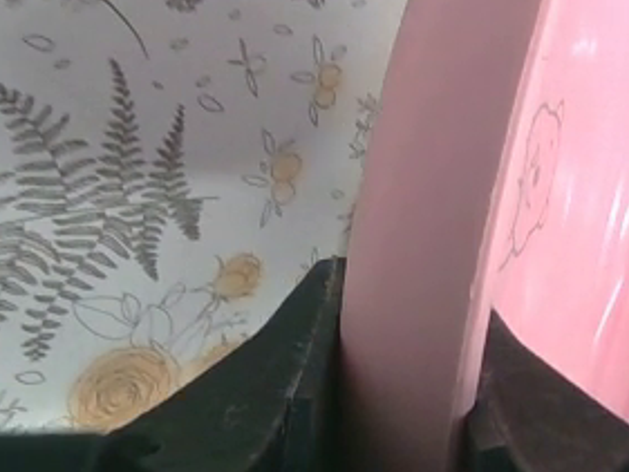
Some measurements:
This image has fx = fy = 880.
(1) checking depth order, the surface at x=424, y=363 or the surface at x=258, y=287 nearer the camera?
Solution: The surface at x=424, y=363.
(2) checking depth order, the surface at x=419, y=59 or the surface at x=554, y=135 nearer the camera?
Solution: The surface at x=419, y=59.
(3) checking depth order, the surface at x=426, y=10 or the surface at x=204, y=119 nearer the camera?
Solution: The surface at x=426, y=10.
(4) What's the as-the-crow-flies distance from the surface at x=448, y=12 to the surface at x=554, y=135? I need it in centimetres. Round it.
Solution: Approximately 12 cm.
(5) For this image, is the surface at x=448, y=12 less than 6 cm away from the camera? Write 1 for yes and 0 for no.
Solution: 0
